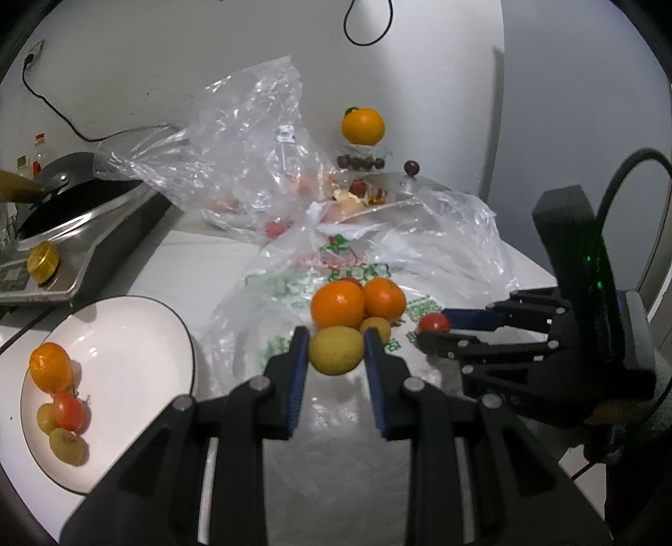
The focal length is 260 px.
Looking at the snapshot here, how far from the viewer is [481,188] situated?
2.746 ft

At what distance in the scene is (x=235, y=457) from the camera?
4.6 cm

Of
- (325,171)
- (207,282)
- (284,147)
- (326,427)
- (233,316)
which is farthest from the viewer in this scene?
(325,171)

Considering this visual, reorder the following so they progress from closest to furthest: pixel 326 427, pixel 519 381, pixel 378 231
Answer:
pixel 519 381, pixel 326 427, pixel 378 231

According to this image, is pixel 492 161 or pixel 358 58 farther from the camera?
pixel 492 161

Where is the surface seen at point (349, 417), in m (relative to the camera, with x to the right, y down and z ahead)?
(0.009, 0.092, 0.143)

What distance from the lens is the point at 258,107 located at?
0.28 meters

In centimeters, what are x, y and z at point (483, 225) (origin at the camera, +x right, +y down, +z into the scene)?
(16.9, -5.2, 25.4)

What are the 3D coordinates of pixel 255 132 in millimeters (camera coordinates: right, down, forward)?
(-104, -184, 295)

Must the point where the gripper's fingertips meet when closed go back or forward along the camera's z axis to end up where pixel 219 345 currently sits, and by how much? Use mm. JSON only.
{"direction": "forward", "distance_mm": 42}

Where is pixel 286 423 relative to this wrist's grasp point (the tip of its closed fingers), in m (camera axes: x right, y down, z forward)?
(-0.014, 0.010, -0.066)

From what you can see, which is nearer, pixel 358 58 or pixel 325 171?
pixel 325 171

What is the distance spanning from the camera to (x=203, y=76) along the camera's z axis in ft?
1.35

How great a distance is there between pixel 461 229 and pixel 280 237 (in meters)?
0.21

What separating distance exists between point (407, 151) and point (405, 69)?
257mm

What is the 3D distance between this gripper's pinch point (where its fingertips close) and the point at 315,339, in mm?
21

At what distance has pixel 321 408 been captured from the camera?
0.472 feet

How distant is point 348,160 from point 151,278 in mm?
459

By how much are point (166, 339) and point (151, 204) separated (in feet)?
0.88

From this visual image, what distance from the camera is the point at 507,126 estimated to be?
0.47 metres

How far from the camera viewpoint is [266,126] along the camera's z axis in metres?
0.30

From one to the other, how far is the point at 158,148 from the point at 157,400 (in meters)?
0.42

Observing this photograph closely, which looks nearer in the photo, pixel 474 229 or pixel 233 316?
pixel 233 316

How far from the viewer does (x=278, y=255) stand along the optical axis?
0.27 m

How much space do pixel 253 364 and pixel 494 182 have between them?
700 millimetres

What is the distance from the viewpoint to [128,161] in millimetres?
277

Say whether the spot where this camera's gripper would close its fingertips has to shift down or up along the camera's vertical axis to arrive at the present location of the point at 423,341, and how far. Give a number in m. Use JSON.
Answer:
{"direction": "down", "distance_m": 0.020}
